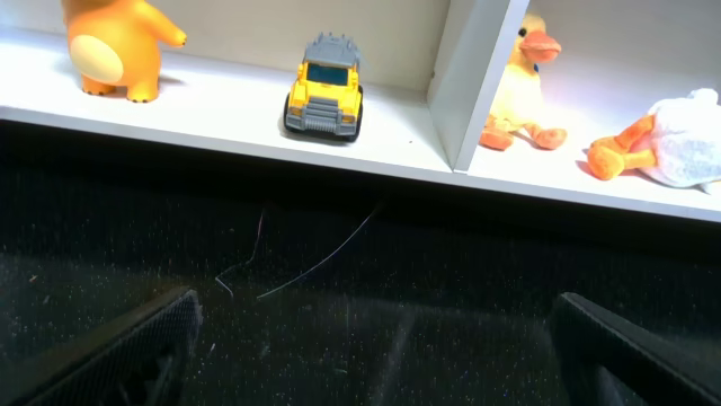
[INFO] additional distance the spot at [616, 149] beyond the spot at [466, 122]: 0.053 meters
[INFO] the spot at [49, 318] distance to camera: 0.239 meters
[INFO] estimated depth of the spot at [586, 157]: 0.356 meters
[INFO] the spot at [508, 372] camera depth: 0.259 meters
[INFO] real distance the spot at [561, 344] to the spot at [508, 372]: 0.195 meters
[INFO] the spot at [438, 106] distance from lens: 0.365 meters
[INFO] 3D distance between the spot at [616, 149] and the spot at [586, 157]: 0.026 meters
